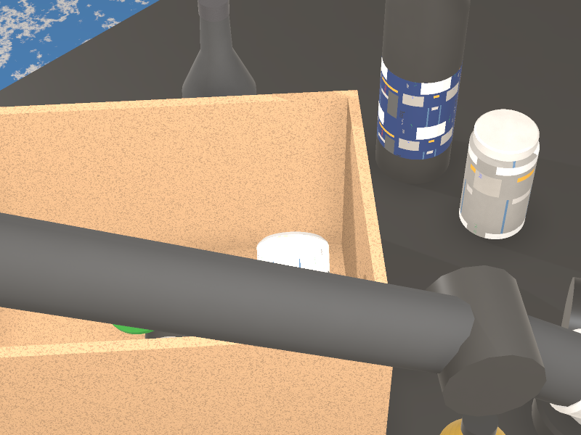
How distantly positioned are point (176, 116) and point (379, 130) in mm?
295

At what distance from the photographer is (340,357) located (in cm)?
66.0

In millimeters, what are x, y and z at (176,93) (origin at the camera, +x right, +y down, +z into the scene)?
(-142, -155, 1500)

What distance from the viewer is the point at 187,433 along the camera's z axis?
41.69 inches

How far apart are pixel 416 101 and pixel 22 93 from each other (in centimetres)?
51.6

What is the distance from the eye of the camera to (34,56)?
2.906 m

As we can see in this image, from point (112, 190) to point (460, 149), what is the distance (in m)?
0.435

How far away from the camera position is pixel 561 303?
127.2cm

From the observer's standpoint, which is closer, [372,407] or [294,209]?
[372,407]

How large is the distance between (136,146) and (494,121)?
376 mm

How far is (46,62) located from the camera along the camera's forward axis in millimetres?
2890

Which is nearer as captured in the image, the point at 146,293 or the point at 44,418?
the point at 146,293

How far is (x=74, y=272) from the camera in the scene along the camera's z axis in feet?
1.925

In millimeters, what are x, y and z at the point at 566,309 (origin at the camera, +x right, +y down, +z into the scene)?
(252, 84, 1091)

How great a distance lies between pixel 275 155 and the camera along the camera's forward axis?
47.93 inches

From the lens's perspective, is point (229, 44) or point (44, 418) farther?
point (229, 44)

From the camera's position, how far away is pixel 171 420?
1.041 meters
